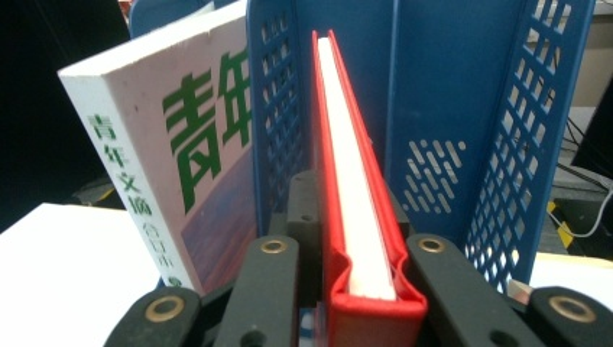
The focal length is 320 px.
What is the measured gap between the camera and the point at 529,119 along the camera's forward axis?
0.644 feet

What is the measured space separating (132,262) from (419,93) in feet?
1.250

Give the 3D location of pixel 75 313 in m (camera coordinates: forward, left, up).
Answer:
(0.337, 0.249, -0.150)

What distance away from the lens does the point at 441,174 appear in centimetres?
30.1

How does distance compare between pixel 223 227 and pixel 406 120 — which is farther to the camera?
pixel 406 120

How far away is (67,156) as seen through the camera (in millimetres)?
1365

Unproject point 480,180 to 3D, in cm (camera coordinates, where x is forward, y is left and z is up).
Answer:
(28.0, -15.6, -0.5)

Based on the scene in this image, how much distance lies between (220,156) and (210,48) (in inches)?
2.13

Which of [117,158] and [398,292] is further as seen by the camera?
[117,158]

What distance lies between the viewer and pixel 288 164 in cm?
26.3

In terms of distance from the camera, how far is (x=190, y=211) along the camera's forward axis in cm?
14.5

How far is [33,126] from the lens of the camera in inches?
48.10

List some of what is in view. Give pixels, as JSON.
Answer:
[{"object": "red book", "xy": [347, 180]}]

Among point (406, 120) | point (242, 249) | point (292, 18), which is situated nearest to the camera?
point (242, 249)

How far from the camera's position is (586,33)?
5.57 inches

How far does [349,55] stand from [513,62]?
11.9 cm

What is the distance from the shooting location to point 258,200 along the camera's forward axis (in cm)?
21.2

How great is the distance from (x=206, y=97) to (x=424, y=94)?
18.6cm
